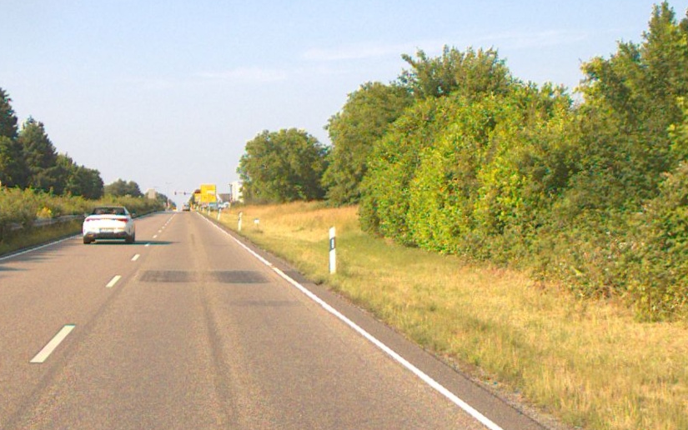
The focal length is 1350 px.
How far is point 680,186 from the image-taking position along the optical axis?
22703 millimetres

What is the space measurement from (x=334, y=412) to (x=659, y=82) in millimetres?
18335

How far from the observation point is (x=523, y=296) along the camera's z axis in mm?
25049

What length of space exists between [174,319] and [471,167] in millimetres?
18581

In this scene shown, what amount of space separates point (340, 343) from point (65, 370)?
3.83 meters

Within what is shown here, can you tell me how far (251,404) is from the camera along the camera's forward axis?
34.5ft

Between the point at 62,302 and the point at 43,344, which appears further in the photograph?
the point at 62,302

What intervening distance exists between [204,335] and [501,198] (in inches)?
683

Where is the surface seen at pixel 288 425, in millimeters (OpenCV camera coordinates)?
(-387, 1415, 9500)

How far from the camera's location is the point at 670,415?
10654 mm

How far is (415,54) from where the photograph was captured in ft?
177

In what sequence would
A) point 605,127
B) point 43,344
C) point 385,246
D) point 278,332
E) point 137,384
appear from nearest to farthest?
point 137,384, point 43,344, point 278,332, point 605,127, point 385,246

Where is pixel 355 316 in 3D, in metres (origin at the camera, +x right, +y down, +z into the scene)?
(0.16, 1.36, 19.10)

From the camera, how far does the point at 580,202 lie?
30102 millimetres

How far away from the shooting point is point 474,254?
108 feet

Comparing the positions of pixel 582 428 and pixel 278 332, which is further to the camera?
pixel 278 332

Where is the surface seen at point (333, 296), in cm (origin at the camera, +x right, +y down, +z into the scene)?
(-18, 132, 2304)

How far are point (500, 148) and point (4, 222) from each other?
18793 mm

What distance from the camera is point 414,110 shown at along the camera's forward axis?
44.8 meters

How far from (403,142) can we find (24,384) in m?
33.7

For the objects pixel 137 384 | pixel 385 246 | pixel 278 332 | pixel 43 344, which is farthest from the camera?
pixel 385 246

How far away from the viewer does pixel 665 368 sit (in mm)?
12873

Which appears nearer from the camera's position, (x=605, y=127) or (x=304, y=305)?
(x=304, y=305)
